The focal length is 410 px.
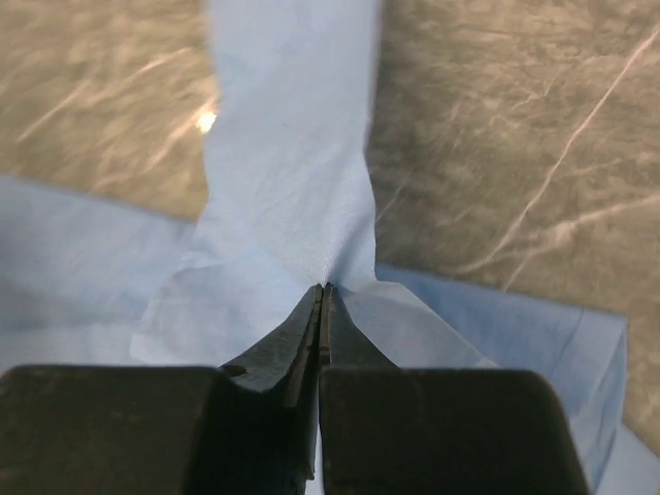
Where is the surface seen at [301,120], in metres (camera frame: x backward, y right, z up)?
(-0.282, -0.026, 0.087)

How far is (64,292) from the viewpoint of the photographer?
33.6cm

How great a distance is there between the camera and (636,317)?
262 mm

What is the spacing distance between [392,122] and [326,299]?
188mm

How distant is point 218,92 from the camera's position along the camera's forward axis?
0.299 metres

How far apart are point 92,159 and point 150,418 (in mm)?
356

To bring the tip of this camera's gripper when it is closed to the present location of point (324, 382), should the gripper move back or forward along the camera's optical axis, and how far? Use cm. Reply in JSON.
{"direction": "back", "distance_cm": 11.5}

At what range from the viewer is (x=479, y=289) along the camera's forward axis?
27.9 cm

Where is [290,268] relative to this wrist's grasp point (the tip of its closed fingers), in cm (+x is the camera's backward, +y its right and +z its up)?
(-13.1, -2.8, 0.2)

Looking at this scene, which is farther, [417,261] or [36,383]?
[417,261]

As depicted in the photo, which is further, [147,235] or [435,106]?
[147,235]

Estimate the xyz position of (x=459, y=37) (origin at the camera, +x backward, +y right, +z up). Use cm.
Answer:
(-26.5, 8.0, 13.7)

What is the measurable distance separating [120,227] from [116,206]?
0.017m

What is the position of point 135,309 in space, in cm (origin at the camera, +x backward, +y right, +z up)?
(-32.1, -16.2, -5.1)

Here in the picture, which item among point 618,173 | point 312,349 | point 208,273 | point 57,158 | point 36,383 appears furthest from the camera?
point 57,158

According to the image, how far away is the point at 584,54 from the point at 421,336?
0.209 m

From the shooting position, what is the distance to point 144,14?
0.304m

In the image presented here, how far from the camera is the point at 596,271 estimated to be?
26.4 centimetres

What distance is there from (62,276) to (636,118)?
0.438 metres

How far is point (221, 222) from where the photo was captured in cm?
29.8

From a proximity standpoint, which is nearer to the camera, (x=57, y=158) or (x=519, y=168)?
(x=519, y=168)

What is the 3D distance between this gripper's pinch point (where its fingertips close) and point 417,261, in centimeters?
14.9

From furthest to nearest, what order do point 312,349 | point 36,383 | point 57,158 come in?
1. point 57,158
2. point 312,349
3. point 36,383

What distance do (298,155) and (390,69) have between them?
0.085m

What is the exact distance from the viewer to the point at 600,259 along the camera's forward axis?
0.862 feet

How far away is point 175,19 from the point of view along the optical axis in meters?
0.300

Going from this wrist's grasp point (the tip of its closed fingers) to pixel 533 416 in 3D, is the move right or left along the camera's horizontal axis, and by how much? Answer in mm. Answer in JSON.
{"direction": "right", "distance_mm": 21}
